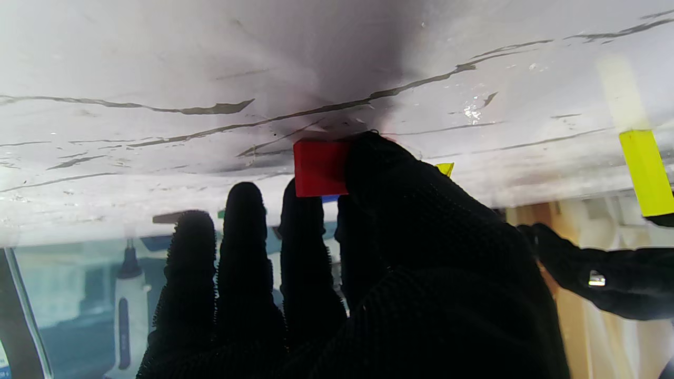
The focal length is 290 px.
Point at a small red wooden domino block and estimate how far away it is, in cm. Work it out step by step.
Position in the image: (319, 154)
Edge pixels: (321, 141), (321, 195)
Size in pixels = 195 - 141 = 54 px
True size ≈ 1.7 cm
Depth = focal length * true size / size in pixels = 290 * 1.7 / 54 = 9.1 cm
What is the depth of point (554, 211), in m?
1.305
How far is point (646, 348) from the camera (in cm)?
142.7
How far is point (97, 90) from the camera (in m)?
0.061
